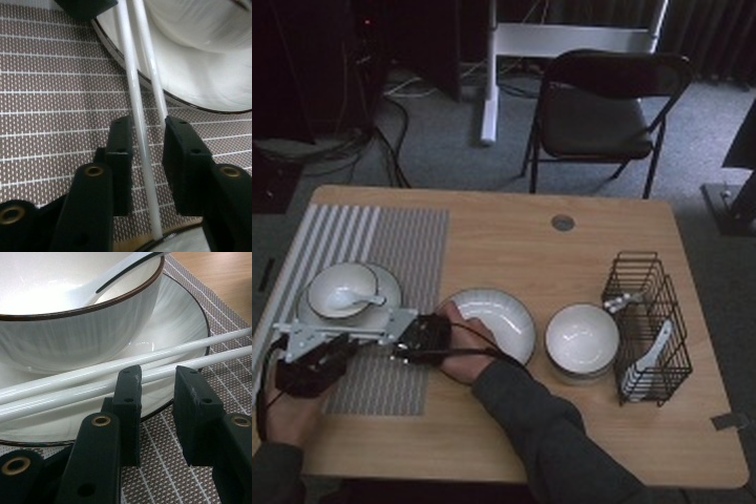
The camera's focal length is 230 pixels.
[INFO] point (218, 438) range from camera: 70 millimetres
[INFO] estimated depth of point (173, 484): 116 millimetres
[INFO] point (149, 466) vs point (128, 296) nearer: point (128, 296)
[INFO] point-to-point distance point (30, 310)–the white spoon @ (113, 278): 61 millimetres
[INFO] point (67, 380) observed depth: 99 millimetres
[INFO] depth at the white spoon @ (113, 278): 123 millimetres
